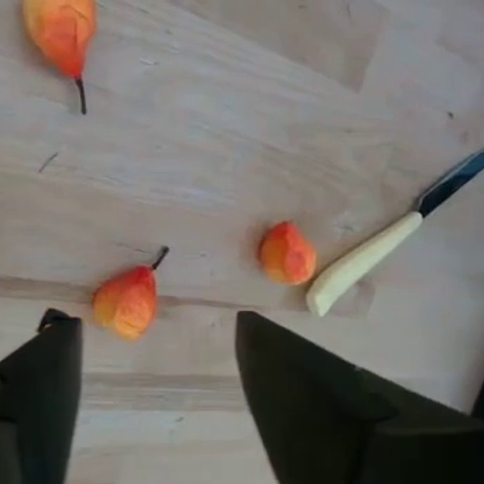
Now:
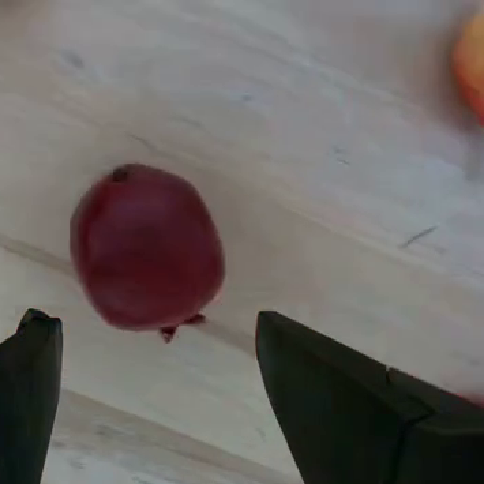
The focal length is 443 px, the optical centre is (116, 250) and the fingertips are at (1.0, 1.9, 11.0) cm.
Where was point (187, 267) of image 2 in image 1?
out of view
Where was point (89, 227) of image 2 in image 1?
out of view
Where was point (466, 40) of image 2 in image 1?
[24, 5]
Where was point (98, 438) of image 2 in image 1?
out of view
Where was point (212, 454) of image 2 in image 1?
out of view
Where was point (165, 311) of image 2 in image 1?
out of view
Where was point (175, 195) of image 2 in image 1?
out of view
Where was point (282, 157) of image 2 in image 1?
out of view
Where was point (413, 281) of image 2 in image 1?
[57, 195]
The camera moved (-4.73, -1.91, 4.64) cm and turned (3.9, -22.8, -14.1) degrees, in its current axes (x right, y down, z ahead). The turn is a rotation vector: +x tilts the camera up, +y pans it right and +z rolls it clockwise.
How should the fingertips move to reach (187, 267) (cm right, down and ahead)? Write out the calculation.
In image 1: out of view, so can't triangulate
Estimated depth: about 12.1 cm
Right of the camera = (x - centre x) * depth / focal length = (187 - 116) * 12.1 / 443 = 1.9 cm
Down from the camera = (y - centre y) * depth / focal length = (267 - 250) * 12.1 / 443 = 0.5 cm
From the fingertips = (right, down, depth) - fingertips = (1.9, 0.5, 12.1) - (1.0, 1.9, 11.0) = (0.9, -1.4, 1.1) cm
If I closed now, would that point be between the fingertips? no
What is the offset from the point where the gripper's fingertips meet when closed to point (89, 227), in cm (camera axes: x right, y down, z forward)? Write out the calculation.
In image 1: out of view, so can't triangulate
Estimated depth: about 12.1 cm
Right of the camera = (x - centre x) * depth / focal length = (89 - 116) * 12.1 / 443 = -0.7 cm
Down from the camera = (y - centre y) * depth / focal length = (227 - 250) * 12.1 / 443 = -0.6 cm
From the fingertips = (right, down, depth) - fingertips = (-0.7, -0.6, 12.1) - (1.0, 1.9, 11.0) = (-1.7, -2.5, 1.1) cm
If I closed now, would that point be between the fingertips? no
